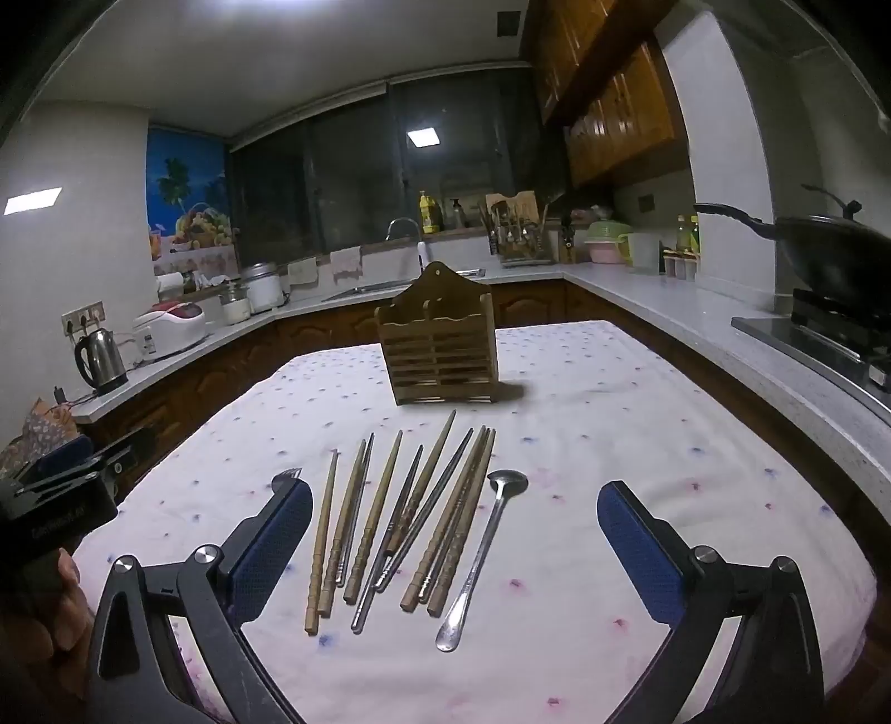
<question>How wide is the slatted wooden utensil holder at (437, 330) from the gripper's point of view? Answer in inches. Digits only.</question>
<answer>5.9</answer>
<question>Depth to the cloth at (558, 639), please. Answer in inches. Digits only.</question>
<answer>5.8</answer>
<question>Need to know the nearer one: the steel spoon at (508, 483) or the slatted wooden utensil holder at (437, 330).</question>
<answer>steel spoon</answer>
